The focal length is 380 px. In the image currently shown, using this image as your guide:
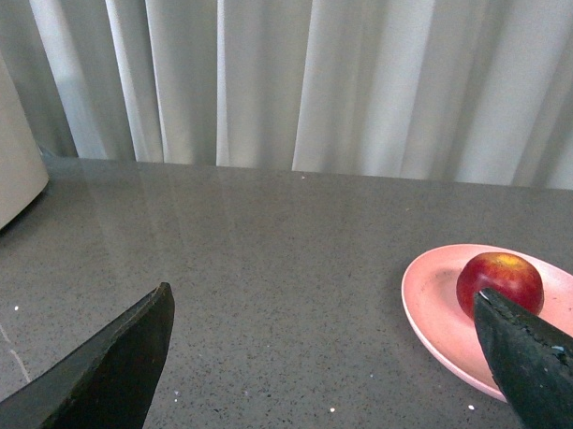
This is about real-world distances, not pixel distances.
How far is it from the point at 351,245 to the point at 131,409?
472mm

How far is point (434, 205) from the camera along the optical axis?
63.7 centimetres

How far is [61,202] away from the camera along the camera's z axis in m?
0.650

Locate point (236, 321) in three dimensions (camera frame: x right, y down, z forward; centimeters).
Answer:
(-5.5, 11.7, 40.7)

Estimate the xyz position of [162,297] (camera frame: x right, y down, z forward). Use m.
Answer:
(-0.031, 0.021, 0.093)

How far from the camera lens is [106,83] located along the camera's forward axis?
72.0 cm

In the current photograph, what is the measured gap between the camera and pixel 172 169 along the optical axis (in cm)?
77.4

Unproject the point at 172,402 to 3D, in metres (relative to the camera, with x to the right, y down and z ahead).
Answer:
(-0.100, 0.166, 0.325)

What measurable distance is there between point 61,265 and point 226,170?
36.5 centimetres

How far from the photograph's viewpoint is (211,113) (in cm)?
73.0

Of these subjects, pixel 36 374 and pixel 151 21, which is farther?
pixel 151 21

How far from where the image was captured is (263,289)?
1.486 feet

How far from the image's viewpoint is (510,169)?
2.266ft

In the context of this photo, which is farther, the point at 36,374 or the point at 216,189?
the point at 216,189

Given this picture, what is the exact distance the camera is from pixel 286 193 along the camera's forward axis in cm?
67.5

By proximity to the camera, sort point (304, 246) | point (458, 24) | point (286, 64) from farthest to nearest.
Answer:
point (286, 64) → point (458, 24) → point (304, 246)

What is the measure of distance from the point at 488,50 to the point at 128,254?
645mm

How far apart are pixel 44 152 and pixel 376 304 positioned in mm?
780

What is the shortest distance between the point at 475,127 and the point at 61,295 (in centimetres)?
69.9

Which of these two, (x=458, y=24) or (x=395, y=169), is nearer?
(x=458, y=24)

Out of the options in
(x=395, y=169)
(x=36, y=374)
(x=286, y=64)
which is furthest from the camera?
(x=395, y=169)

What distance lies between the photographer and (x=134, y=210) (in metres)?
0.623

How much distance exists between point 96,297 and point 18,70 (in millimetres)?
548
